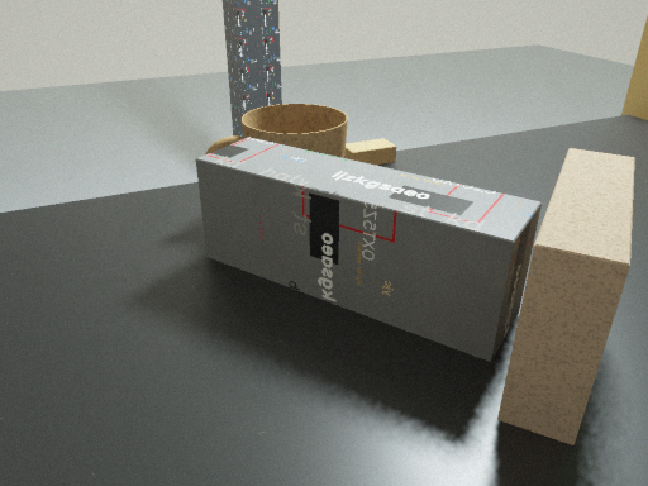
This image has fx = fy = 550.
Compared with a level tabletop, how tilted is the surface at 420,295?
90°
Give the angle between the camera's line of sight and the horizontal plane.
29°
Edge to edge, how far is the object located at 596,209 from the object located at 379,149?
0.271 meters
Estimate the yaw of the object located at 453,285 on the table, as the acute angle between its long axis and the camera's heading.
57°
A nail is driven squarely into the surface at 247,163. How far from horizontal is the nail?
89°
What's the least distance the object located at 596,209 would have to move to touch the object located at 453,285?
0.007 meters
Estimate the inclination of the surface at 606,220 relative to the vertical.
90°
